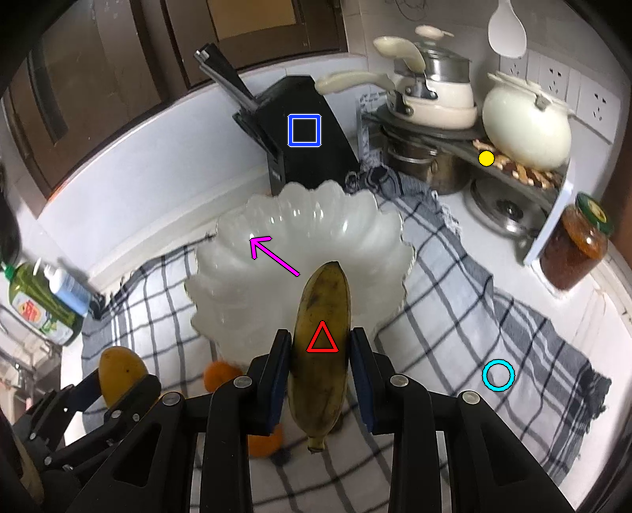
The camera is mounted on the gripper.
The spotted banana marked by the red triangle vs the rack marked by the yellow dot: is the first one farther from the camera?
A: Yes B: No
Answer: B: No
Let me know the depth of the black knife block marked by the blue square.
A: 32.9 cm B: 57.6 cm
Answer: A: 32.9 cm
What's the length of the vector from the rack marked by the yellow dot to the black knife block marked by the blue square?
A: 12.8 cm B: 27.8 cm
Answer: B: 27.8 cm
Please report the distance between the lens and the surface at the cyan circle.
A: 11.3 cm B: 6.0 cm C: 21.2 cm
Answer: C: 21.2 cm
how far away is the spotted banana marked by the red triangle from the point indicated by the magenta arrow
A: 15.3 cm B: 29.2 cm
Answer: B: 29.2 cm
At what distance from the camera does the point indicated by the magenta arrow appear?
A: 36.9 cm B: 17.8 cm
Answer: A: 36.9 cm
